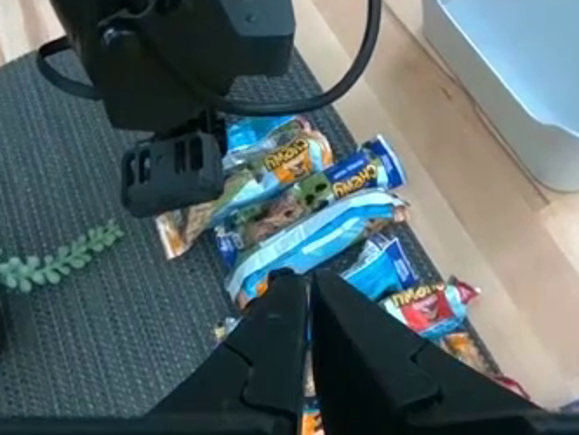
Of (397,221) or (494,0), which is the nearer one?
(397,221)

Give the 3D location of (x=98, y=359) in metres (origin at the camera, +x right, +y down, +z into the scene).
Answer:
(-0.129, 0.095, 0.377)

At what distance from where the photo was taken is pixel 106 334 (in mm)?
383

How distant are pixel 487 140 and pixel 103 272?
0.287m

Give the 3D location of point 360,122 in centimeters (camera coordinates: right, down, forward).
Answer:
(5.2, -7.0, 41.9)

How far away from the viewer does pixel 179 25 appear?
0.206 metres

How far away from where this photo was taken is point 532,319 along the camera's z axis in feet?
1.148

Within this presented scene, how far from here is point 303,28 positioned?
462 mm

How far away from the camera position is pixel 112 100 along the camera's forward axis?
21.7 centimetres

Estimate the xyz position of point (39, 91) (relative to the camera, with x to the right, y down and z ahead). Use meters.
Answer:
(-0.217, -0.109, 0.476)

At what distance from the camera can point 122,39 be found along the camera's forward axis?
0.653 feet

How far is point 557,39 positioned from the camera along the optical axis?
417 millimetres

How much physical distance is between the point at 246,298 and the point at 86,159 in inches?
7.29

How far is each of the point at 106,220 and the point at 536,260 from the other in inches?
11.70

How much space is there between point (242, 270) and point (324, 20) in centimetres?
22.8

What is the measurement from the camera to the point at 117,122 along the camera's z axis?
0.751 ft

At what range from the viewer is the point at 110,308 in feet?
1.279

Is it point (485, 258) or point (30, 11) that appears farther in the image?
point (30, 11)

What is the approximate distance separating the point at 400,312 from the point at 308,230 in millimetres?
75

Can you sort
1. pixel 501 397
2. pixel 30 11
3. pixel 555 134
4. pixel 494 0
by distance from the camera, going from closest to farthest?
pixel 501 397, pixel 555 134, pixel 494 0, pixel 30 11

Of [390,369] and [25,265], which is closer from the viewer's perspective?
[390,369]

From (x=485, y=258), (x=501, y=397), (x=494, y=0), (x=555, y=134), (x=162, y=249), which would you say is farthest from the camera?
(x=494, y=0)

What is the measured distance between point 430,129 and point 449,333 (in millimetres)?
148
